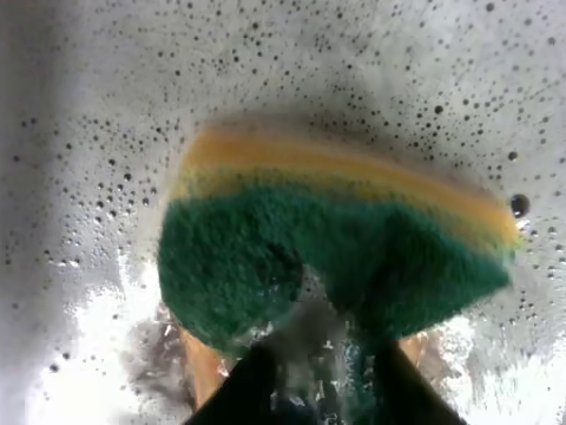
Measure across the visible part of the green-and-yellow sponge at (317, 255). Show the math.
Real size ~ 7.3 cm
Opposite edges: (163, 223), (492, 292)
Apparent size = sqrt((492 - 163)**2 + (292 - 223)**2) = 336 px
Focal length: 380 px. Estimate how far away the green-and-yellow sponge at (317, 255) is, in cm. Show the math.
Depth = focal length * real size / apparent size = 380 * 7.3 / 336 = 8.3 cm
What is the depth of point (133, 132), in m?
0.091
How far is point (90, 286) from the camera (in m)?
0.099
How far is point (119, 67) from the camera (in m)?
0.088
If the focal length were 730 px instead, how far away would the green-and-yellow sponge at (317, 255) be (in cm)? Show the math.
Depth = focal length * real size / apparent size = 730 * 7.3 / 336 = 15.9 cm
